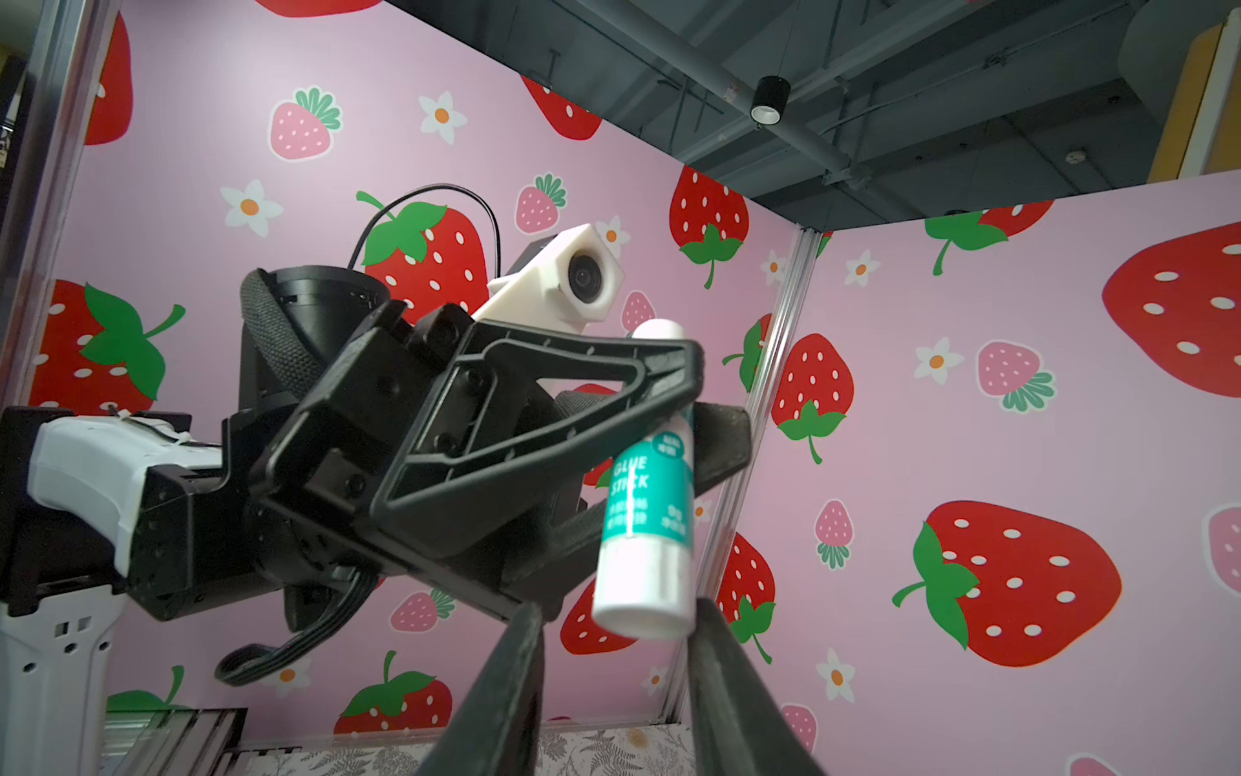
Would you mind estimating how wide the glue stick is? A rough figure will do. 2 cm
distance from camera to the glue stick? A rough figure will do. 8 cm
